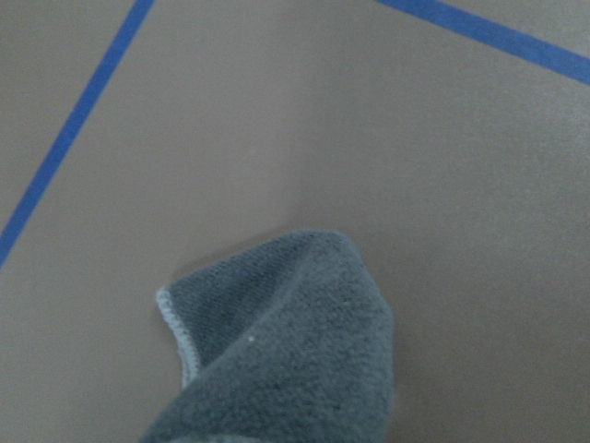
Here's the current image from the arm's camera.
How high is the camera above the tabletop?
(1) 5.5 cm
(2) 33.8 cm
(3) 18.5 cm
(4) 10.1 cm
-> (3)
